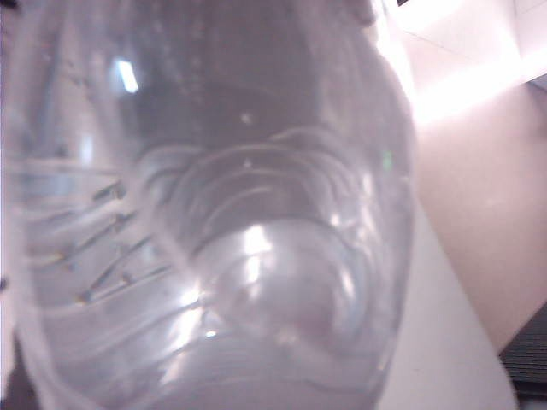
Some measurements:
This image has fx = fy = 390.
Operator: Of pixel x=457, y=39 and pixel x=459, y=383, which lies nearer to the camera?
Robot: pixel x=459, y=383
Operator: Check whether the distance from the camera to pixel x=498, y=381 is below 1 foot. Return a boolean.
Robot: false
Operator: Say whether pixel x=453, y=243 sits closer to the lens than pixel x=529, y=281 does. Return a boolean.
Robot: true
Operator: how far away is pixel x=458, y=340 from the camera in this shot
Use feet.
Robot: roughly 1.2 feet
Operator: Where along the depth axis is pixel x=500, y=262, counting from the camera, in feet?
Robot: roughly 7.5 feet
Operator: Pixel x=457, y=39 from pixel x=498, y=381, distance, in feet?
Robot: roughly 9.6 feet
